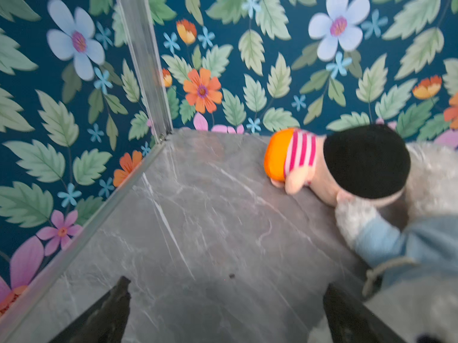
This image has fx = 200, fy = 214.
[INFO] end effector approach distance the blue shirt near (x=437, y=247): 44 mm
